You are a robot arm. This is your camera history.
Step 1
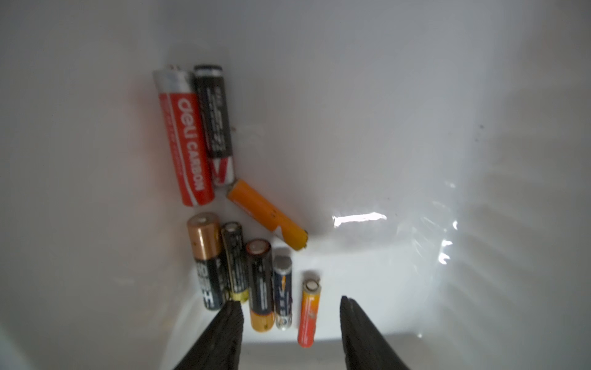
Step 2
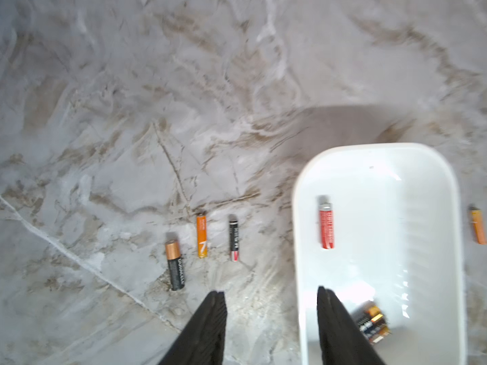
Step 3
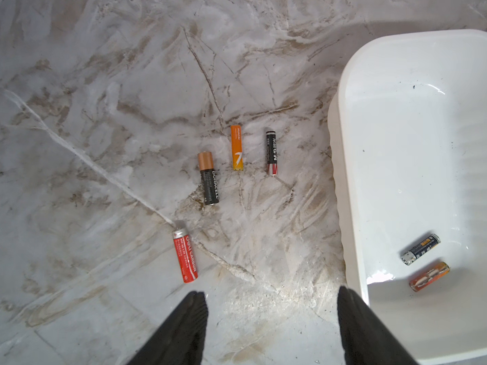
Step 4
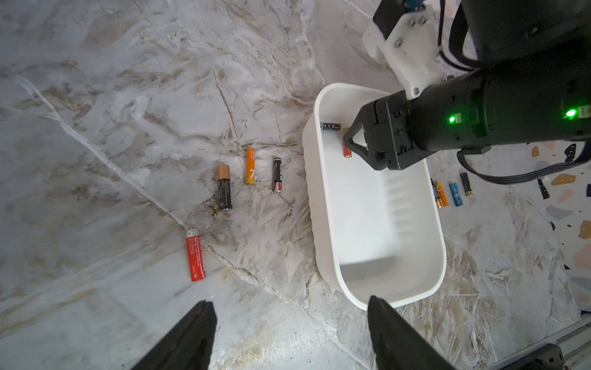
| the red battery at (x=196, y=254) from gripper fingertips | 15 cm. |
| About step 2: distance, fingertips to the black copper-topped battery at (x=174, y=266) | 18 cm. |
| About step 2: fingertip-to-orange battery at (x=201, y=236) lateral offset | 8 cm left. |
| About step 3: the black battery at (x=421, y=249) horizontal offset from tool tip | 16 cm right. |
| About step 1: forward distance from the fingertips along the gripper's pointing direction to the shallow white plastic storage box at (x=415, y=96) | 3 cm. |
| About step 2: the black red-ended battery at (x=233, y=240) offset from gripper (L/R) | 4 cm left. |
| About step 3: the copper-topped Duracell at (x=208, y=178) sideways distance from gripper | 6 cm left. |
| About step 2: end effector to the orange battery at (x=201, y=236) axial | 13 cm. |
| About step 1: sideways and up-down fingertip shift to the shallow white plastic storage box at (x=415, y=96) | 5 cm right, 8 cm up. |
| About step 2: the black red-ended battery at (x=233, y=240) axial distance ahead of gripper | 13 cm. |
